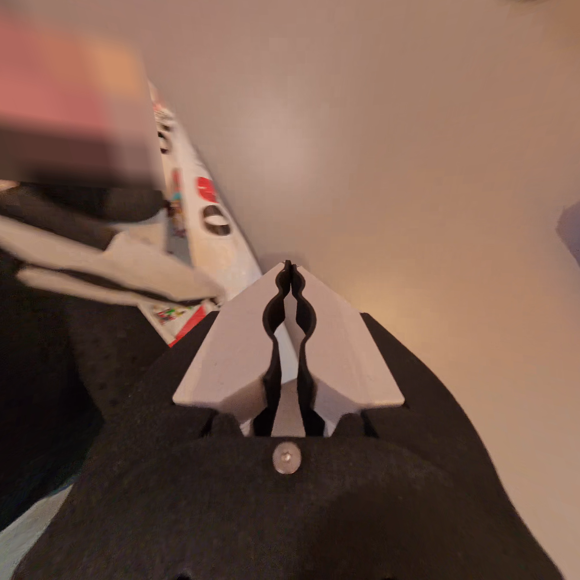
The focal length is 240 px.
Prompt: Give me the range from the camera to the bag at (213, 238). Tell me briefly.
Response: Around 6.5 inches.

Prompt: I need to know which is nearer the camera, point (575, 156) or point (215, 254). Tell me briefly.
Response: Going with point (215, 254).

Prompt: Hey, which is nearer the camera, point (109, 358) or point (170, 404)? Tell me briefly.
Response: Pretty sure it's point (170, 404).

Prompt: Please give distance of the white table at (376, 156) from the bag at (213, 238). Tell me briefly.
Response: I'd say 7.0 inches.

